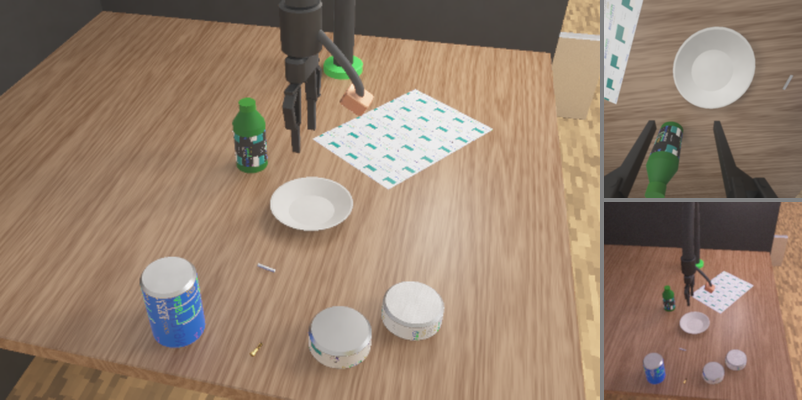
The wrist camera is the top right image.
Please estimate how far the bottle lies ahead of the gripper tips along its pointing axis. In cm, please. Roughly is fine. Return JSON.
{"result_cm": 2}
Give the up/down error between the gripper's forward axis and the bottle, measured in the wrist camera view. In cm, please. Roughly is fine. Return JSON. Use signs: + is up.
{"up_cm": -10}
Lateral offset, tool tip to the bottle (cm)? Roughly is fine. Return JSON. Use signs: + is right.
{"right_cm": -4}
